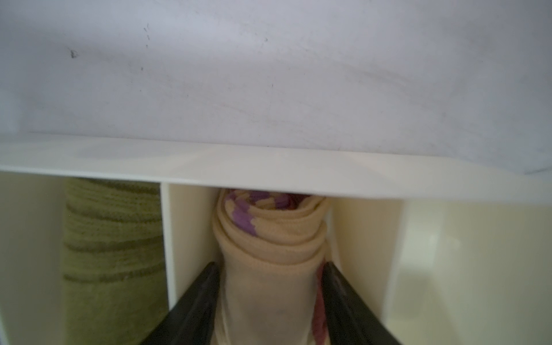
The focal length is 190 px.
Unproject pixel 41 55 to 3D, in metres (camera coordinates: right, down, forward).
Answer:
(-0.141, -0.062, 0.119)

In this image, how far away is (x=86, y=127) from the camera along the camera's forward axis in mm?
125

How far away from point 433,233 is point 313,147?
0.098m

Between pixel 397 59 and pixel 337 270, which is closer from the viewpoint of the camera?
pixel 337 270

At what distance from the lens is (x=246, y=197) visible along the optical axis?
0.286ft

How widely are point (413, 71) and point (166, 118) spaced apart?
5.88 inches

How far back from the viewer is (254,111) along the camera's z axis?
118 millimetres

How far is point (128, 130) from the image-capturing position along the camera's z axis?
12.4 cm

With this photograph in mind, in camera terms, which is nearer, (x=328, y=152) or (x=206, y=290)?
(x=206, y=290)

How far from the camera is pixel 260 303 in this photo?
0.083m

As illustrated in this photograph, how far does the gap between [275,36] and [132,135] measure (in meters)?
0.106

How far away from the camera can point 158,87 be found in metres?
0.119

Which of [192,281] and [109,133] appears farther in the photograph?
[109,133]

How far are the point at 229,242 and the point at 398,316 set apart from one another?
5.84 inches

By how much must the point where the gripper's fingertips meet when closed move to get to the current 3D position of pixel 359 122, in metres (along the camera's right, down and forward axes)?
(0.056, -0.073, 0.022)

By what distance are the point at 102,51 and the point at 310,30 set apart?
12.4cm

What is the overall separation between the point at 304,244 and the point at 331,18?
0.112m

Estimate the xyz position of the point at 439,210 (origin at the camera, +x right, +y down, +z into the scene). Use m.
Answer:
(0.110, 0.028, 0.124)

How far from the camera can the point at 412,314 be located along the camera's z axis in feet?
0.464

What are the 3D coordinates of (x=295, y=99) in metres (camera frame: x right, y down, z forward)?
(0.016, -0.036, 0.116)

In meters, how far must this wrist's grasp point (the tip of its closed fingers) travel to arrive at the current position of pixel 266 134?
0.072

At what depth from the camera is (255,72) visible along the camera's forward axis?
0.374ft

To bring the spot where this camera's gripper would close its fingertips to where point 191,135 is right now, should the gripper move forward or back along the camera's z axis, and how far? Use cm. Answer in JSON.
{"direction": "forward", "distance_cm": 2.9}

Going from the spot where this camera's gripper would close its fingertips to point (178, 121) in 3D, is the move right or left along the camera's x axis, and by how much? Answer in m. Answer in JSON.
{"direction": "left", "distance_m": 0.056}

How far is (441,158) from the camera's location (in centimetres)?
11.7
